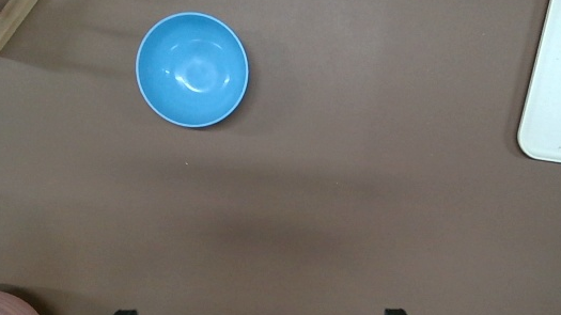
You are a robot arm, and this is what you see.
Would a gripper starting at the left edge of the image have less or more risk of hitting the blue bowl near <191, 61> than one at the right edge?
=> more
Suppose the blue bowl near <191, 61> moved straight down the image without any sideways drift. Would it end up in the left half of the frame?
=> yes
